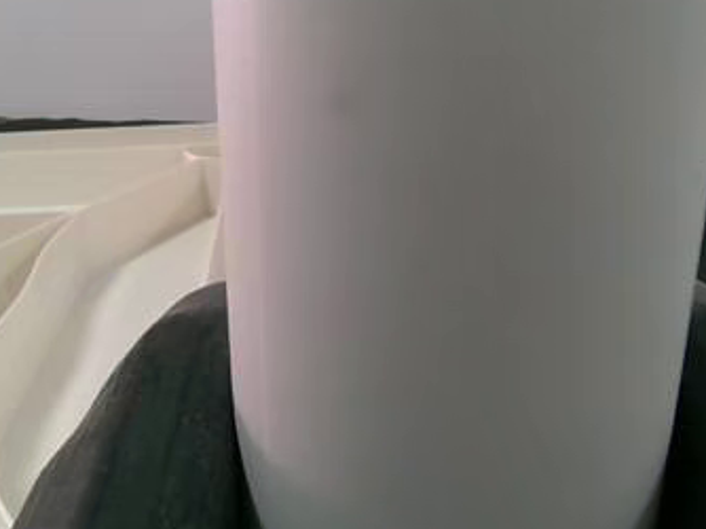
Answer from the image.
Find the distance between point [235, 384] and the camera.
6.5cm
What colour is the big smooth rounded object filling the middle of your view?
It looks pale grey or off-white.
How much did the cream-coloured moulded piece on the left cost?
I can't tell its price from this photo.
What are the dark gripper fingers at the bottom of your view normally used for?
They are normally used for grasping and holding objects.
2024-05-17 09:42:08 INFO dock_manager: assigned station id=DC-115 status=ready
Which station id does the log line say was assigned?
DC-115
